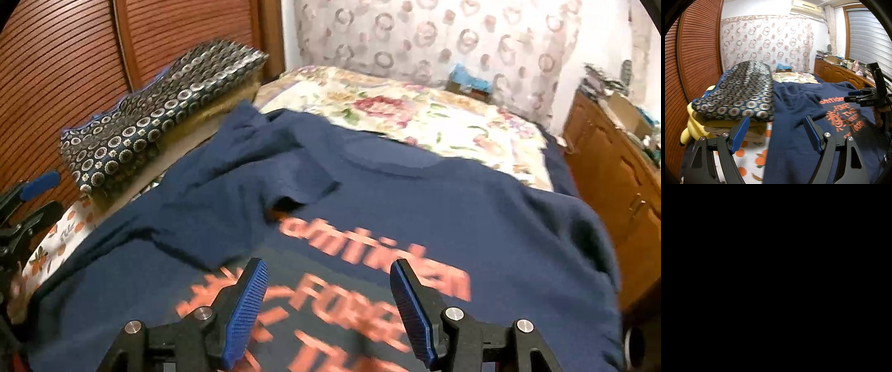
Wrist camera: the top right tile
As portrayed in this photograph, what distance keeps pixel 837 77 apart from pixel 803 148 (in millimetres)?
1787

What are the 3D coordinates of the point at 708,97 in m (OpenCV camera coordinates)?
(-0.158, 0.005, 0.160)

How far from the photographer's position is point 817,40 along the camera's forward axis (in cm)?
183.4

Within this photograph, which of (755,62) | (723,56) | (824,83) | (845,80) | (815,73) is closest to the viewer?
(755,62)

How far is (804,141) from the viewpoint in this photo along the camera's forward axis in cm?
16.2

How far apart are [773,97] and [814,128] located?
0.398 ft

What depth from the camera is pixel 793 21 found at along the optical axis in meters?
1.512

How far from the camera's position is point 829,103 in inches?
10.73

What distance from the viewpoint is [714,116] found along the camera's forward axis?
130 mm

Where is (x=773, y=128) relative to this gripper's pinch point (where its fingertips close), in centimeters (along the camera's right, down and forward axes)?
(-0.8, 4.1, 6.1)

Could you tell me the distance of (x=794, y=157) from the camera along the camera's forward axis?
13.3 centimetres

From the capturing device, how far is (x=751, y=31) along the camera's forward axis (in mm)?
1514

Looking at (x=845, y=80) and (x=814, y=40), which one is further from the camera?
(x=814, y=40)

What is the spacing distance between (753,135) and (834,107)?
26.8 centimetres

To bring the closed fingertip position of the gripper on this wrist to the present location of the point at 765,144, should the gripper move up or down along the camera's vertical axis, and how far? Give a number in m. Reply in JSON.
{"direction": "down", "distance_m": 0.067}

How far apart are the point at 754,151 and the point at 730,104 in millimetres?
104

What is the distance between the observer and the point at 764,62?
1945 millimetres

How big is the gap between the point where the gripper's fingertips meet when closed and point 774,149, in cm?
7.3

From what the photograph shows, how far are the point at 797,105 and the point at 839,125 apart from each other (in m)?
0.141

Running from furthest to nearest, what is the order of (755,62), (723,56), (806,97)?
(723,56), (755,62), (806,97)

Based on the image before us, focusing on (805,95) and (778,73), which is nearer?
(805,95)

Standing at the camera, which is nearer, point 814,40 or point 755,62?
point 755,62

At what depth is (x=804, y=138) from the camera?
0.550ft

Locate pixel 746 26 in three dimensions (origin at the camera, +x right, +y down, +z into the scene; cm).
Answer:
(-67.4, -154.1, 141.5)

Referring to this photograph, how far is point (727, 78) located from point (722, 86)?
0.190ft

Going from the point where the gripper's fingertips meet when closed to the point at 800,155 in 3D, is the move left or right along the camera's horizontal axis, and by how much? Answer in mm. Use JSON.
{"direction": "right", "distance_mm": 44}

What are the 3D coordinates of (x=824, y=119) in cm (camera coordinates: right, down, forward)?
(13.1, 6.5, 21.3)
